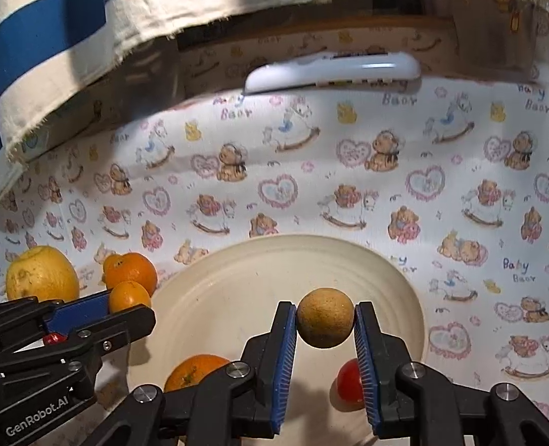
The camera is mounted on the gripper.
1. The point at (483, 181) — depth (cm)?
about 22.7 centimeters
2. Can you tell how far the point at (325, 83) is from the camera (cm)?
about 22.1 centimeters
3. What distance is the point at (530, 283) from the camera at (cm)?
about 21.0 centimeters
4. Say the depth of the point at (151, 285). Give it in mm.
about 263 millimeters
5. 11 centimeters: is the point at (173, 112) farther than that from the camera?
yes
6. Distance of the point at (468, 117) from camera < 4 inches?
no
